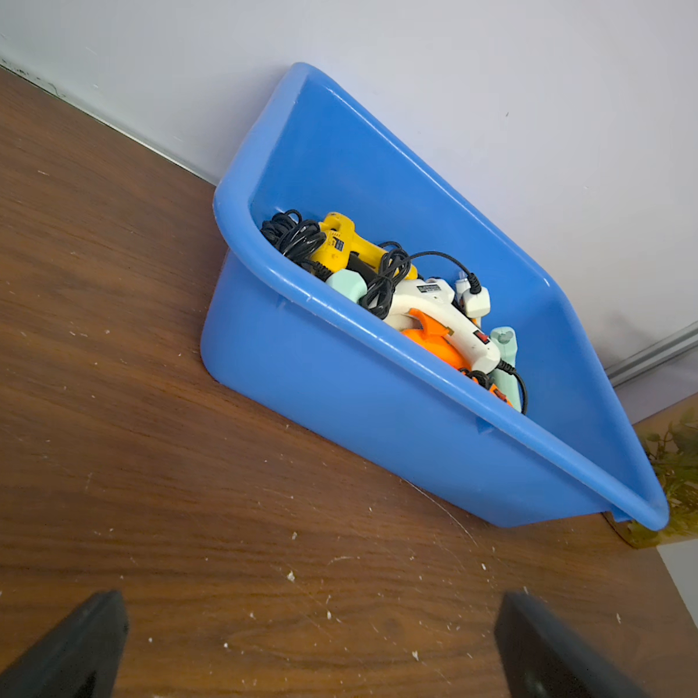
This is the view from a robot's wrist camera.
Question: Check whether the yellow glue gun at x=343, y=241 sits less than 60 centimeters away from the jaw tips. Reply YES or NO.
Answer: YES.

